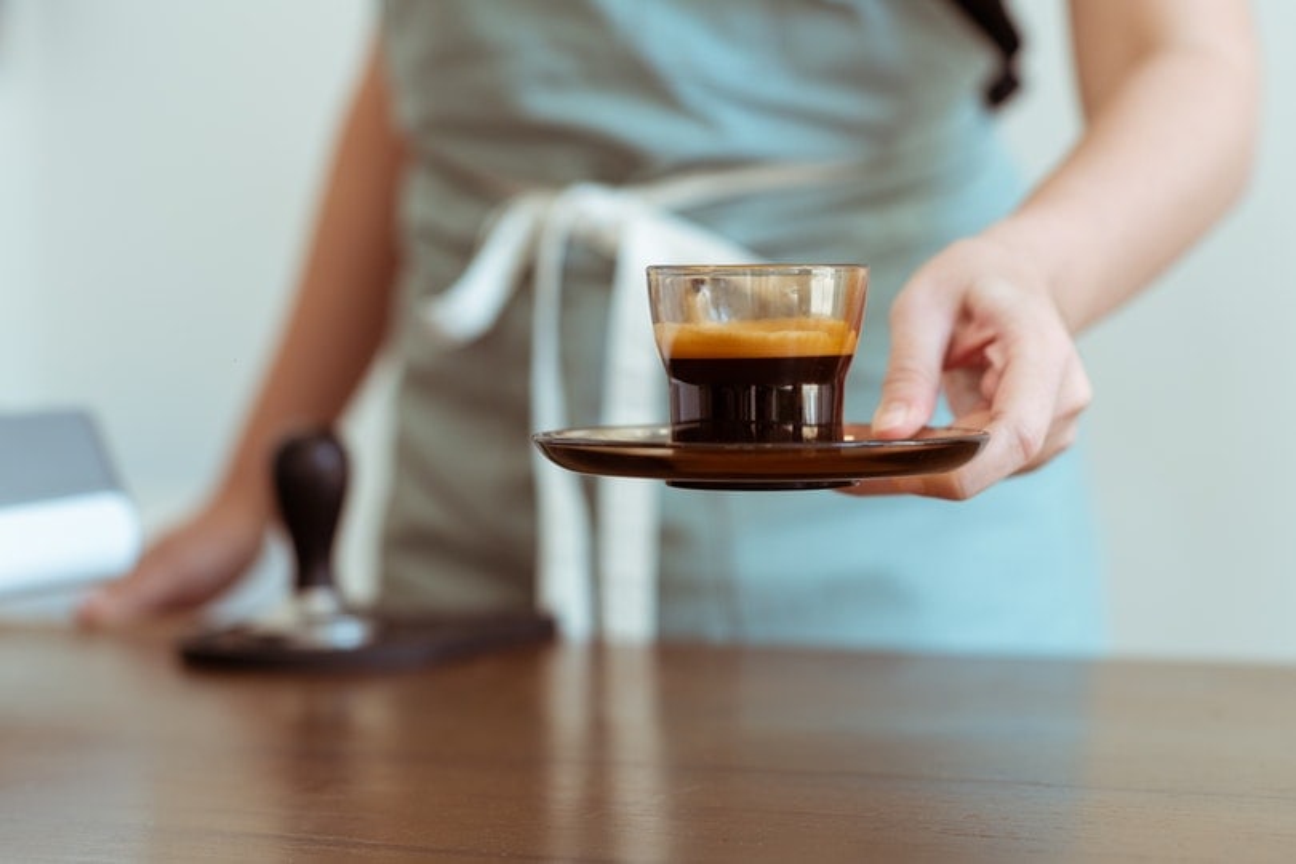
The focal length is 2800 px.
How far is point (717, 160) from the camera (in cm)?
128.0
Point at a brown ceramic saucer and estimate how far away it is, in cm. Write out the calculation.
Position in the image: (756, 458)
Endpoints: (532, 439), (973, 455)
Size in the image = √((973 - 532)² + (455 - 439)²) = 441 px
True size ≈ 12.8 cm
Depth = focal length · true size / size in the image = 2800 · 12.8 / 441 = 81.3 cm
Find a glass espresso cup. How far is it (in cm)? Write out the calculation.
Position in the image: (757, 348)
Endpoints: (661, 357), (858, 338)
Size in the image = √((858 - 661)² + (357 - 338)²) = 198 px
True size ≈ 6.2 cm
Depth = focal length · true size / size in the image = 2800 · 6.2 / 198 = 87.7 cm
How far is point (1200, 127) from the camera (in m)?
1.038
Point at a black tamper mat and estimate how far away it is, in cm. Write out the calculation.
Position in the image: (324, 604)
Endpoints: (298, 572), (548, 639)
Size in the image = √((548 - 298)² + (639 - 572)²) = 259 px
True size ≈ 10.6 cm
Depth = focal length · true size / size in the image = 2800 · 10.6 / 259 = 114.6 cm
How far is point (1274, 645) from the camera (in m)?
1.715
